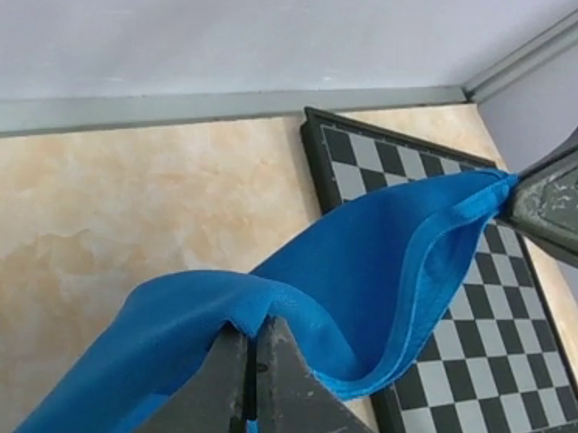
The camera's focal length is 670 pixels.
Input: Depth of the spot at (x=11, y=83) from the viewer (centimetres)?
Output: I'd say 40.5 cm.
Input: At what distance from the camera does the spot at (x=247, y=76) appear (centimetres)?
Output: Close to 56.2 cm.
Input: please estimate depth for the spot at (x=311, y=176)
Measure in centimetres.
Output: 58.8 cm, roughly.
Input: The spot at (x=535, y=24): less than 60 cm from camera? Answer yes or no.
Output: no
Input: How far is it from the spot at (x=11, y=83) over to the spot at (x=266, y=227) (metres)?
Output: Best guess: 0.212 m.
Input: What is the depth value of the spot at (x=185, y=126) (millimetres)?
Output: Estimated at 509 mm.
